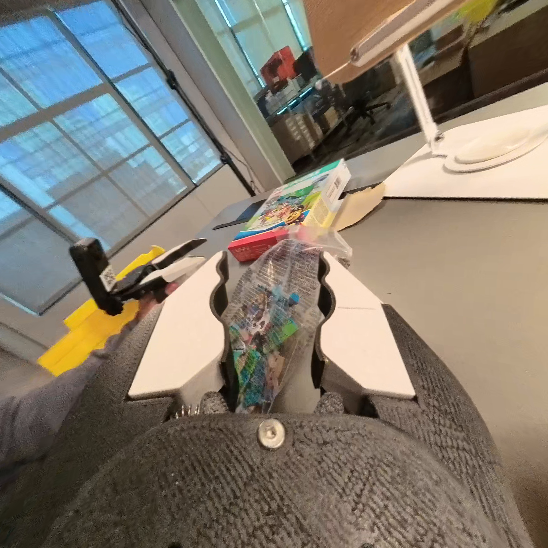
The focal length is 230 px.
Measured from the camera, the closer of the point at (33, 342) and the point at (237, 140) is the point at (33, 342).
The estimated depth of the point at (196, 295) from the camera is 9.7 cm.
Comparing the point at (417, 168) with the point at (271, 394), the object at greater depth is the point at (417, 168).
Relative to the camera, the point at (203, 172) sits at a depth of 328.8 cm.
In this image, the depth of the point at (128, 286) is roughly 34.7 cm.
